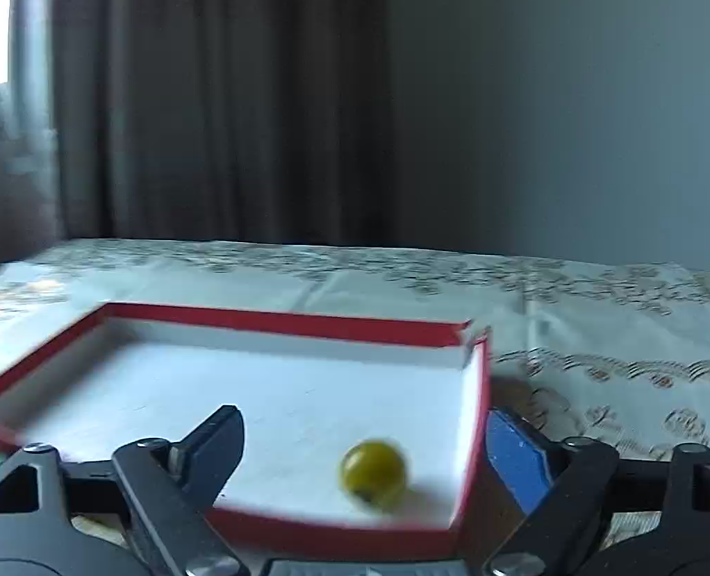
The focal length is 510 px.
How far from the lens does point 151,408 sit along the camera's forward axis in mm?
330

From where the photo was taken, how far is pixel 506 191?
115.8 centimetres

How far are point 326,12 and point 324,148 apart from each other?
1.097 feet

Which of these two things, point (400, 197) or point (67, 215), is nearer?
point (67, 215)

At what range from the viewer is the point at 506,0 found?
3.342 ft

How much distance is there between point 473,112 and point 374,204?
14.67 inches

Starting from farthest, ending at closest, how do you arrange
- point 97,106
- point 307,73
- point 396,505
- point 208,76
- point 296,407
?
point 307,73, point 208,76, point 97,106, point 296,407, point 396,505

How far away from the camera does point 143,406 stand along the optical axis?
0.33 m

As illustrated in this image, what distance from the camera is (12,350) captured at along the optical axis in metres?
0.41

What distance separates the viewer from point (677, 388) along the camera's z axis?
0.33m

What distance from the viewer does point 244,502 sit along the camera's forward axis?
252mm

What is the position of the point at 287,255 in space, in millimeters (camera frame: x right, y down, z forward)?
(-83, -40, 633)

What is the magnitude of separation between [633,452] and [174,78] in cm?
89.8

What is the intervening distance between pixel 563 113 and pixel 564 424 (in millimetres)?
912

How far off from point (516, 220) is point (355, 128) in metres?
0.47

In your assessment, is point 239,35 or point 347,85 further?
point 347,85

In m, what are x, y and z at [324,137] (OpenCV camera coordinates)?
(-0.073, -0.360, 1.215)

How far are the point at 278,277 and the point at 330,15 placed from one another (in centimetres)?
85.2

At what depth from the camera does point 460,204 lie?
4.084ft

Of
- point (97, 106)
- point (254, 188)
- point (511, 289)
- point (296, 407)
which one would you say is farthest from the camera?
point (254, 188)

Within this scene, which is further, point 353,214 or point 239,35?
point 353,214

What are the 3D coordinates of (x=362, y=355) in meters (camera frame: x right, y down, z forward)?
(0.005, 0.049, 0.378)

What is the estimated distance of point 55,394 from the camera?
0.34m
